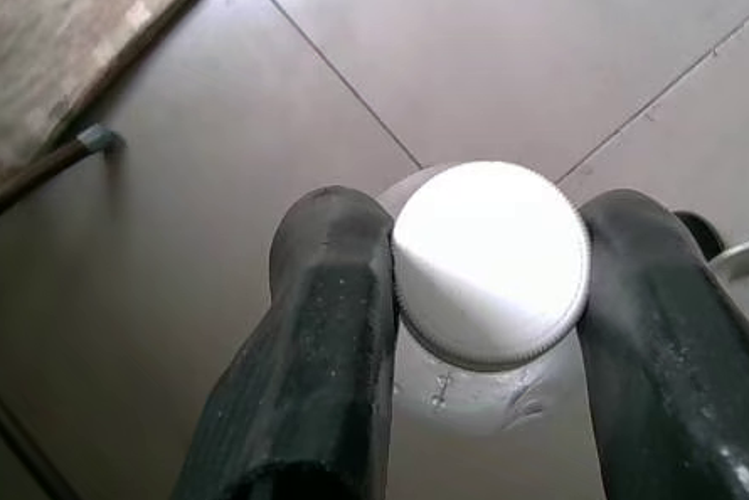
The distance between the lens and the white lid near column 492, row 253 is 3.5 in.
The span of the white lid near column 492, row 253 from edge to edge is 1.0 in.
